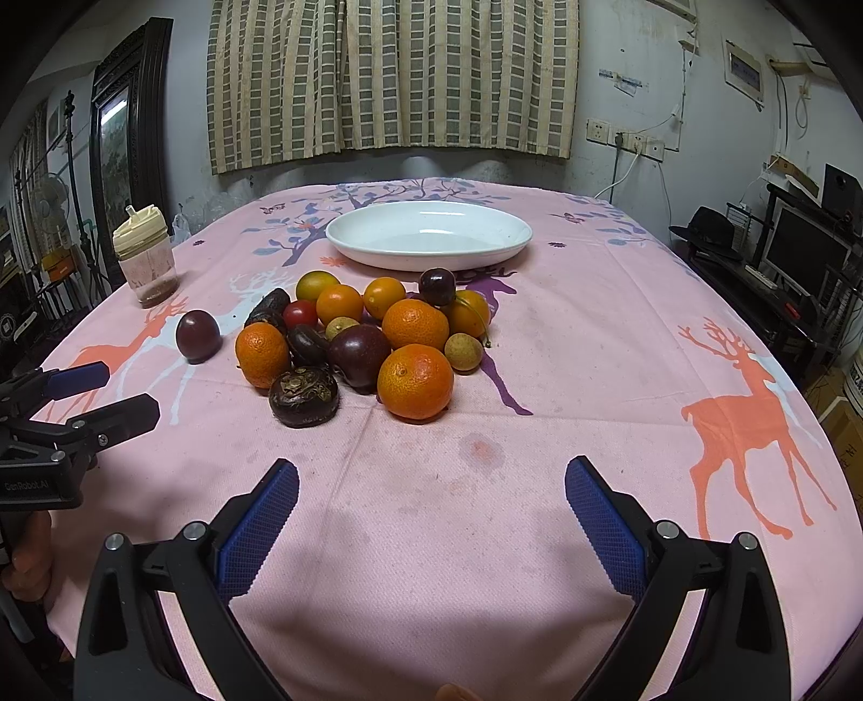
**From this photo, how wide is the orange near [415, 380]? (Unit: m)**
0.042 m

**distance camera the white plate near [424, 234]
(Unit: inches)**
17.2 in

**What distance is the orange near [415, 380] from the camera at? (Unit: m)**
0.176 m

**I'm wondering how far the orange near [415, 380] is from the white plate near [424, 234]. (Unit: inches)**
12.7 in

